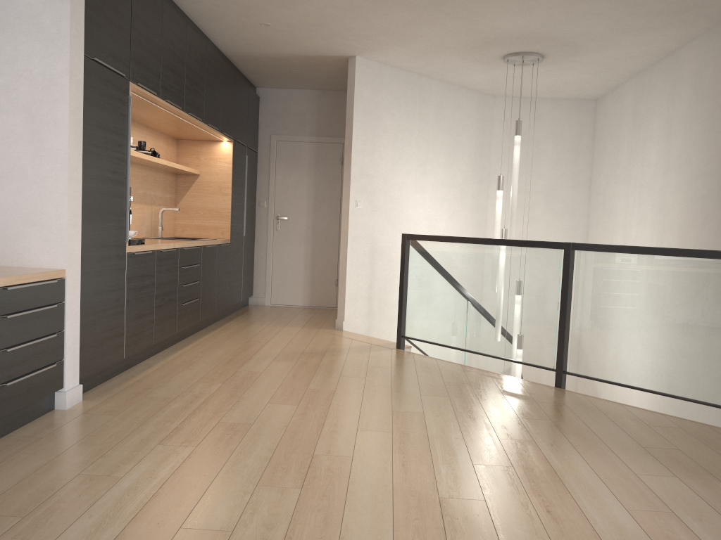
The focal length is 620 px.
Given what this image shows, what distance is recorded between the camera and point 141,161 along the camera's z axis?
209 inches

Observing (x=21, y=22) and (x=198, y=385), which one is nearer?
(x=21, y=22)

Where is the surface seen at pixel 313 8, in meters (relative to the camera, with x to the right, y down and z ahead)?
(-0.36, -2.01, 4.78)

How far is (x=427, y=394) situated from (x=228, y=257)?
3.32 meters

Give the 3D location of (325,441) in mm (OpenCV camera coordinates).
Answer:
(-168, 829, 3008)

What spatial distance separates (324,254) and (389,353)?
9.29 feet

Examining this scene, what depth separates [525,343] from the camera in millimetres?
4503

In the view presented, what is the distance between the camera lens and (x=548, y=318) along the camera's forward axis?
172 inches

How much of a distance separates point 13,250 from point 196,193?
3389 millimetres

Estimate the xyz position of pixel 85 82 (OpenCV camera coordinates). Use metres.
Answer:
(-1.49, -1.02, 3.39)

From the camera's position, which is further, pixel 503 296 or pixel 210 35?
pixel 210 35

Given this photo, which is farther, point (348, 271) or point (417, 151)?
point (417, 151)

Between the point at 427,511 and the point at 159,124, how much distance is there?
4.46m

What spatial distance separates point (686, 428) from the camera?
349 centimetres

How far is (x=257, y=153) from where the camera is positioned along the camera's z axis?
7.73 metres

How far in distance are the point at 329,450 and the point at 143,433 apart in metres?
0.91

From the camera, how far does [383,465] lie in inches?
108

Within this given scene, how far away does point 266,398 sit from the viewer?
12.2 feet

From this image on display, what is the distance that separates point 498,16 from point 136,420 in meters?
3.84

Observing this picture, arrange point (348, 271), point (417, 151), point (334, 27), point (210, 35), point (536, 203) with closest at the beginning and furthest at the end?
point (334, 27) → point (210, 35) → point (348, 271) → point (417, 151) → point (536, 203)

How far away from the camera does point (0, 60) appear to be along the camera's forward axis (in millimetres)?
3223

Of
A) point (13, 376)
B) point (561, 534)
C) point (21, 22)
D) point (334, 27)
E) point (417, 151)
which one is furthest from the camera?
point (417, 151)

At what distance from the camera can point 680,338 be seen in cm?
372
